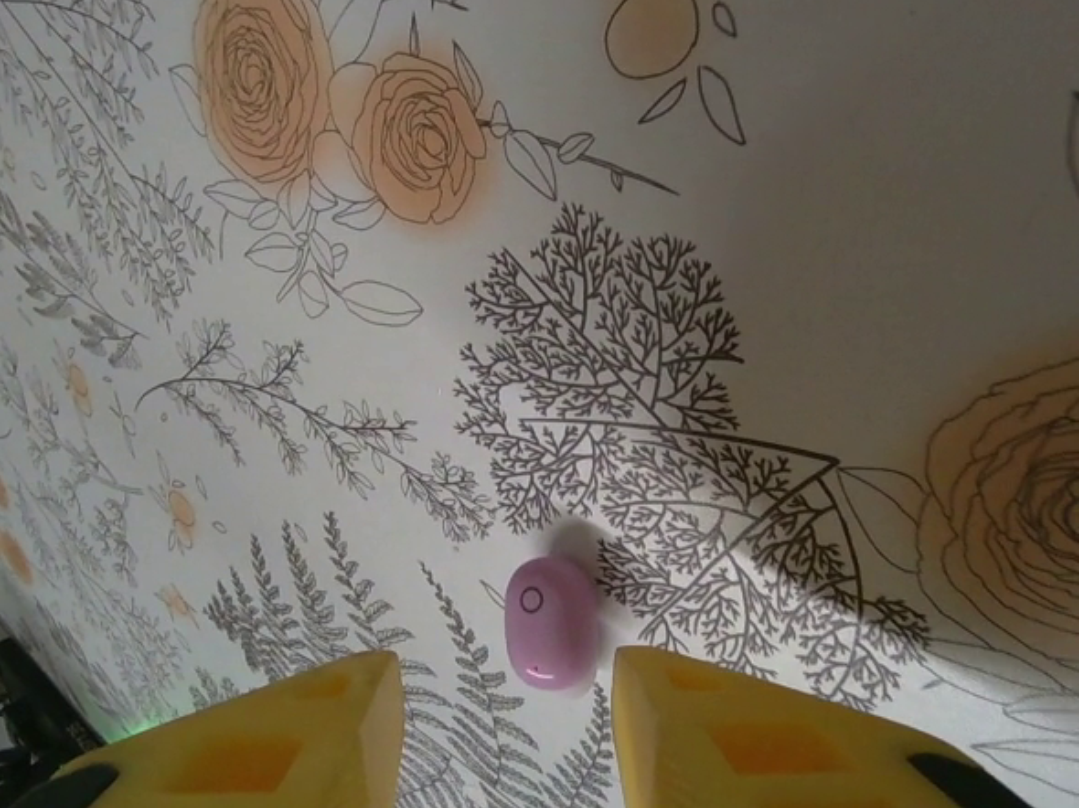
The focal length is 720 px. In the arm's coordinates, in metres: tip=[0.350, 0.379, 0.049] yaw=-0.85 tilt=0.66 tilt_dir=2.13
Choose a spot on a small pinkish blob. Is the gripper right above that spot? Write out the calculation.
Small pinkish blob: pixel (553, 600)
Going straight down, the gripper lands at: (627, 568)
Error right in the picture ≈ -0.008 m
Error up in the picture ≈ -0.003 m
Picture right, in the arm's axes = (cos(yaw), sin(yaw)) = (cos(-0.85), sin(-0.85)) = (0.660, -0.751)
Picture up, in the arm's axes = (-sin(yaw), cos(yaw)) = (0.751, 0.660)
Move = error right * picture right + error up * picture up = -0.008 * (0.660, -0.751) + (-0.003) * (0.751, 0.660) = (-0.008, 0.004) m
New position = tip + move = (0.350, 0.379) + (-0.008, 0.004) = (0.342, 0.383) m
Length of the move = sqrt((-0.008)^2 + 0.004^2) = 0.009 m
Lined up (within 0.02 m)? 0.009 < 0.02, so yes
